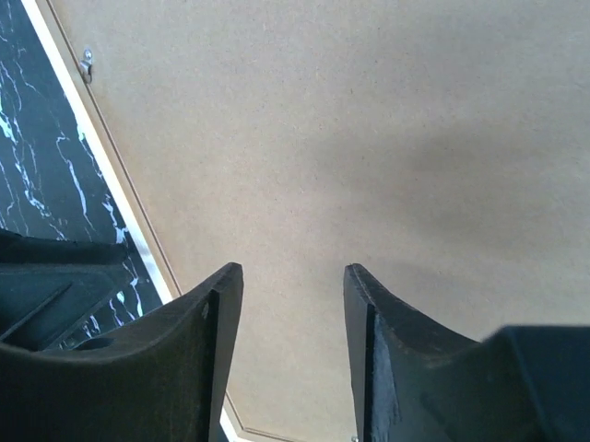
**Could you check which is nearer to the camera, pixel (24, 118) or pixel (421, 267)? Answer in JSON.**
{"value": "pixel (421, 267)"}

**I'd like to know the distance between pixel (421, 267) and pixel (252, 19). Measure in cm. Answer in JSON.**
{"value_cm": 14.6}

**I want to know how far pixel (245, 134) is from the camera. Measure in cm. Answer in JSON.**
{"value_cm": 21.9}

**If I'm looking through this camera, how far away is pixel (384, 378) (cm)? Answer in JSON.**
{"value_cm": 7.3}

**Let me know the depth of pixel (252, 19). Measure in cm. Answer in JSON.**
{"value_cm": 19.5}

**Please compute the straight-line distance between pixel (350, 110) and pixel (168, 379). Measure in cm. Answer in JSON.**
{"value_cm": 14.6}

**What's the distance to pixel (350, 110) from the camera position (cm)? Answer in JSON.**
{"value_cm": 18.5}

